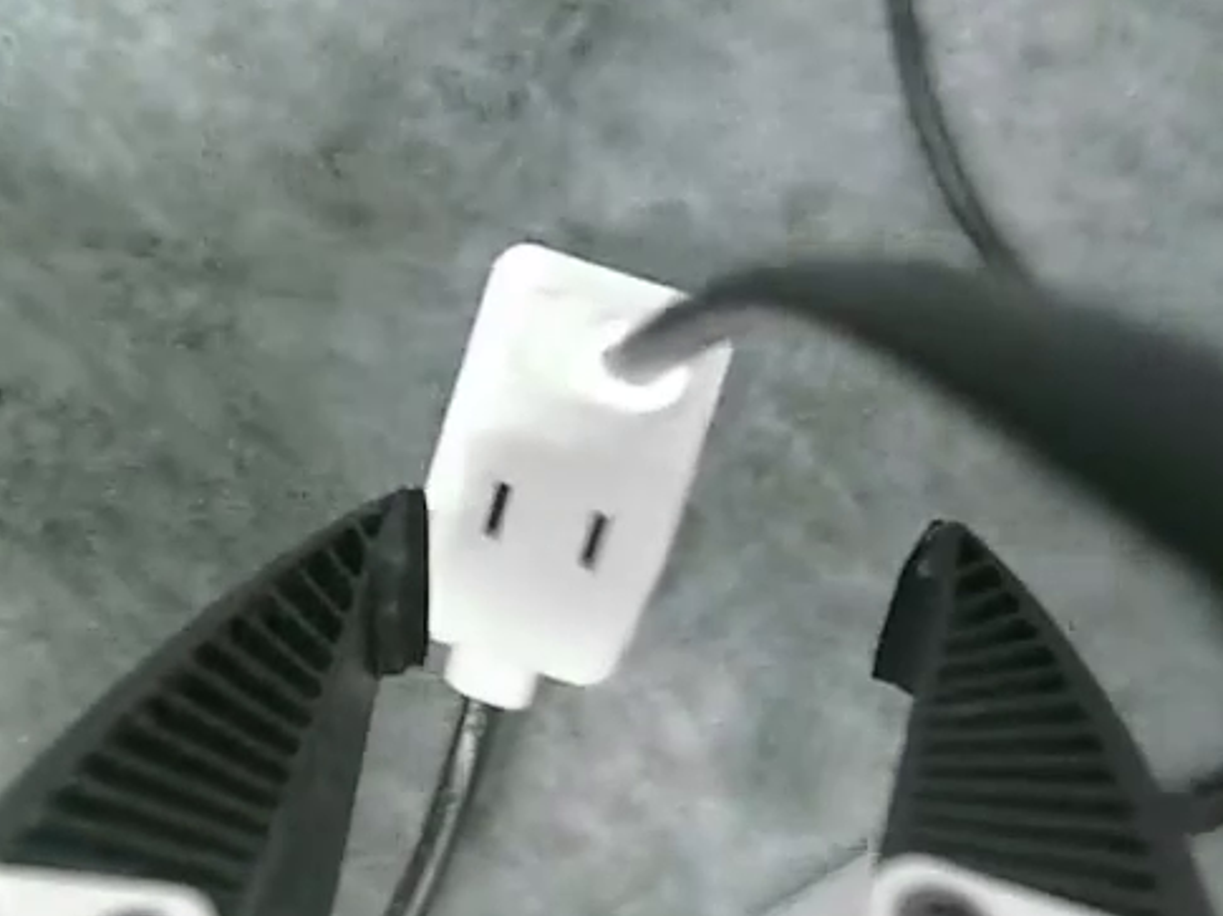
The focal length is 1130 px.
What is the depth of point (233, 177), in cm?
15.7
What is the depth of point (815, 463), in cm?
15.1
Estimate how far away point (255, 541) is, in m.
0.160
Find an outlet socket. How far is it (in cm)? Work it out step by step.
Position in the image: (568, 463)
Endpoints: (487, 703), (624, 273)
Apparent size = √((624 - 487)² + (703 - 273)²) = 451 px
True size ≈ 5.7 cm
Depth = focal length × true size / apparent size = 1130 × 5.7 / 451 = 14.3 cm
